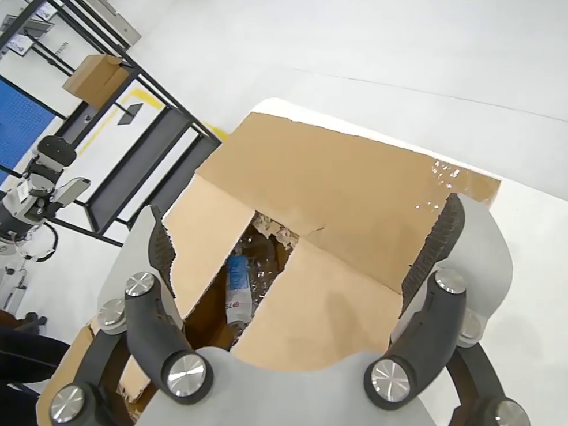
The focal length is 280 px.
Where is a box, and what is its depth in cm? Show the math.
Pixel: (99, 75)
Opposite edges: (80, 98), (115, 57)
Size in the image = sqrt((115 - 80)^2 + (98 - 57)^2) = 54 px
Physical size: about 21.4 cm
Depth = focal length * physical size / size in the image = 280 * 21.4 / 54 = 111.0 cm
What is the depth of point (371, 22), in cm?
162.2
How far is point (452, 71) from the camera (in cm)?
119.1
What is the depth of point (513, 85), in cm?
102.8
